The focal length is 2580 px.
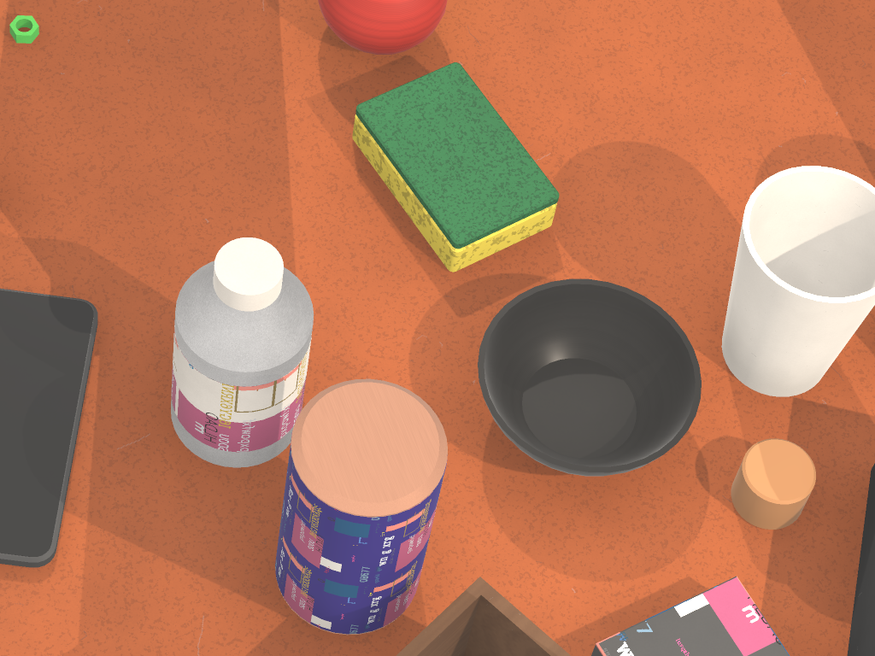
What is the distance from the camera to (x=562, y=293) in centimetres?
123.8

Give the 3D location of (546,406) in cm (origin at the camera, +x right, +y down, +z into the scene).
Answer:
(5.2, 3.7, 123.5)

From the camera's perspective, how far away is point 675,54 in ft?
4.477

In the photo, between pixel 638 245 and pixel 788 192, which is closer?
pixel 788 192

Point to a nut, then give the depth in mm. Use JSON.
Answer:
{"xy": [24, 23], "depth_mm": 1324}

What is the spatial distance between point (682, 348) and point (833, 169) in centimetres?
11.0

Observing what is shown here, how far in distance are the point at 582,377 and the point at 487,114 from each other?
147 mm

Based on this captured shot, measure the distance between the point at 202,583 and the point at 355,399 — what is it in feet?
0.455

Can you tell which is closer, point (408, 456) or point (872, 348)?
point (408, 456)

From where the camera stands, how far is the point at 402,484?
1.069 meters

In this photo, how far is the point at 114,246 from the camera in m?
1.261

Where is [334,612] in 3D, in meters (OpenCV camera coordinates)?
(-0.046, 0.126, 1.141)

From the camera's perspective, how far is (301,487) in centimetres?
107.4

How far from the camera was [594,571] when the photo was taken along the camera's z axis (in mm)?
1195

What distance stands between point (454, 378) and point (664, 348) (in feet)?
0.334

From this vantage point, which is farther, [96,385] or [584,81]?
[584,81]

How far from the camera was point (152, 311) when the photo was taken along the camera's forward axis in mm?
1244

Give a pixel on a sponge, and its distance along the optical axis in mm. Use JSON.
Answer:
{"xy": [455, 166], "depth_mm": 1276}

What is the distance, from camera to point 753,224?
120.9 cm
